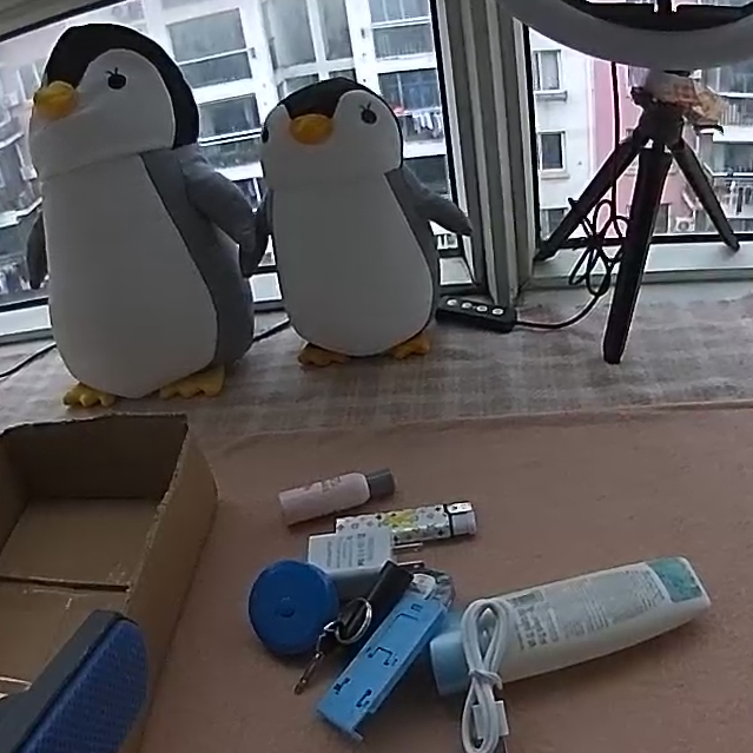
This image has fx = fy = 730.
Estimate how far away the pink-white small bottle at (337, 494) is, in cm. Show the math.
Real size ≈ 7.1 cm
Edge pixels: (281, 510), (394, 479)
Size in pixels = √((394 - 281)² + (510 - 479)²) = 117 px
Distance from the camera = focal length · real size / size in pixels = 730 · 7.1 / 117 = 44.3 cm
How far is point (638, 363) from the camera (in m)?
0.535
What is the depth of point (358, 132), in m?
0.474
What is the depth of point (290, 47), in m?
0.539
